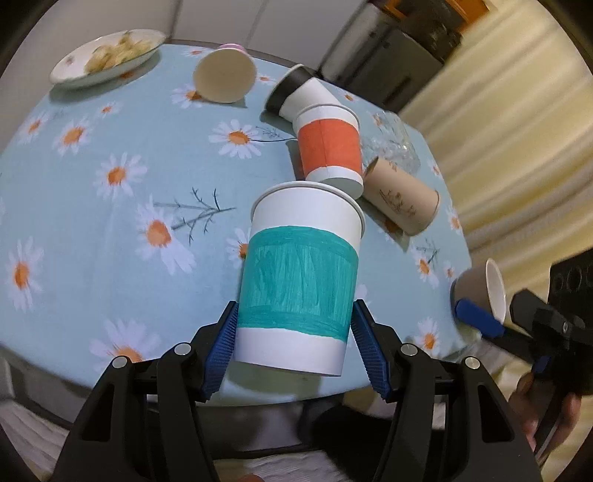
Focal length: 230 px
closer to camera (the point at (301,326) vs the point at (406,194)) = the point at (301,326)
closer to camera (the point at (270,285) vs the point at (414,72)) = the point at (270,285)
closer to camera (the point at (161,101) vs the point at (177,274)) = the point at (177,274)
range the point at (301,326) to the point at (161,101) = 28.9 centimeters
